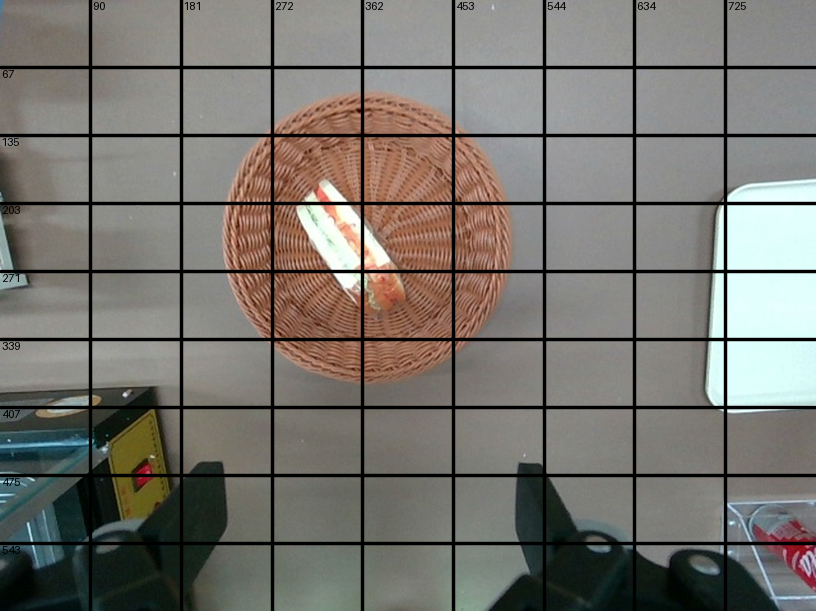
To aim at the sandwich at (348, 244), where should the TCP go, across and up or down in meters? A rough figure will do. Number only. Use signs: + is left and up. (0.04, 0.06)
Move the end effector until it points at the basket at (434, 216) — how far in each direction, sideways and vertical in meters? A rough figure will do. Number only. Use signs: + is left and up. (-0.04, 0.09)
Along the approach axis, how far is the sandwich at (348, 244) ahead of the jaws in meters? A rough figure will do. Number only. 0.31
